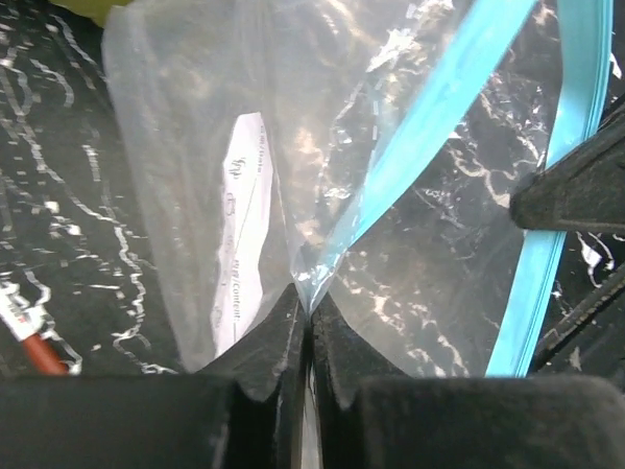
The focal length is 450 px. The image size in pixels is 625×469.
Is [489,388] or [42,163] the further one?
[42,163]

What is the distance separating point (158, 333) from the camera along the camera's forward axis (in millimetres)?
314

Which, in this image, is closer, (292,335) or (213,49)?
(292,335)

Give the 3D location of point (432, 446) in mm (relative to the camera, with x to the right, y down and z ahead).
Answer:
(8, 15, 31)

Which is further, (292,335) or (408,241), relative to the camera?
(408,241)

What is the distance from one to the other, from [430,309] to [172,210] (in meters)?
0.205

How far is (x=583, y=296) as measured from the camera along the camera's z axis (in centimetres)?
36.9

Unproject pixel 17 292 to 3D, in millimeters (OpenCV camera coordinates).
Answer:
(-199, 39, 302)

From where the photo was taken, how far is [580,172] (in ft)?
0.484

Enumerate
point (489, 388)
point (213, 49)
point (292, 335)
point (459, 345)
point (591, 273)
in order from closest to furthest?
point (489, 388)
point (292, 335)
point (213, 49)
point (459, 345)
point (591, 273)

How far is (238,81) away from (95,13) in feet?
0.498

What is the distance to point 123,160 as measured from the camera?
0.321m

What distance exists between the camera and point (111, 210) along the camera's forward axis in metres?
0.317

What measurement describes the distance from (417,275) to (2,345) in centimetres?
29.4

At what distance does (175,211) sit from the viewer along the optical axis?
317mm

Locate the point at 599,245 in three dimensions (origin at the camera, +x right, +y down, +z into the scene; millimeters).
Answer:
(242, 10, 375)

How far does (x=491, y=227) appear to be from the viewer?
0.353 meters

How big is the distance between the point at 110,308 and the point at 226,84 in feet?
0.602

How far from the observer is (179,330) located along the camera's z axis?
31.7 centimetres

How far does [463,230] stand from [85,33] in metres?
0.315

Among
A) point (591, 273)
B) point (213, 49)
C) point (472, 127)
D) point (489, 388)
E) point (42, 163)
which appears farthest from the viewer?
point (591, 273)

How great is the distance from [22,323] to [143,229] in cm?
9.8

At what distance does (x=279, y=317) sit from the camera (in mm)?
115
